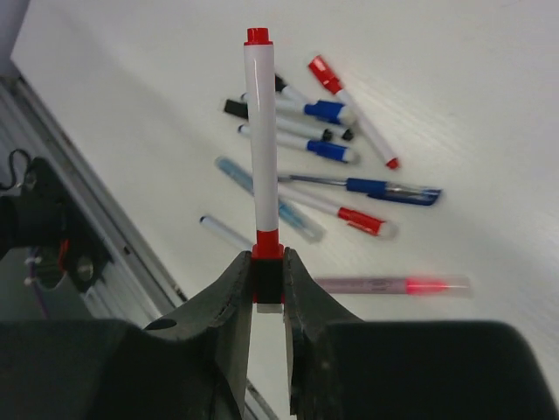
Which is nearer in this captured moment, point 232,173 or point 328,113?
point 328,113

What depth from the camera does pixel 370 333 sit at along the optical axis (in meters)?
0.033

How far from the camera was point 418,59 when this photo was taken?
0.778 ft

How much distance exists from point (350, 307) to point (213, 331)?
21.4 cm

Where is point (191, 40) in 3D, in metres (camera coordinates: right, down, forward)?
(-0.088, -0.170, 0.339)

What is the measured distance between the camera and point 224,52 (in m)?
0.319

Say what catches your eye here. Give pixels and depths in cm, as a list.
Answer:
- pinkish translucent pen [393,285]: 24.2 cm
- slim white pen barrel [262,140]: 12.3 cm

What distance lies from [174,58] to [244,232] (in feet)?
0.643

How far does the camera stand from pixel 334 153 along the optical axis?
0.255m

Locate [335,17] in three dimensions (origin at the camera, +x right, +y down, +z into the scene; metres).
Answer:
(0.043, -0.151, 0.267)

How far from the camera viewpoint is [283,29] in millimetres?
289

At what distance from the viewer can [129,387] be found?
37 millimetres

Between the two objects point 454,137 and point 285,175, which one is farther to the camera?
point 285,175

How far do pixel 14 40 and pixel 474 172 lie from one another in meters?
0.656

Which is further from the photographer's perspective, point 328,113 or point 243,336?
point 328,113

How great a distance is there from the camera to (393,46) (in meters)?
0.245

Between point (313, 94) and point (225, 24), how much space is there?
0.391 feet

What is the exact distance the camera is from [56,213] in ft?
1.362
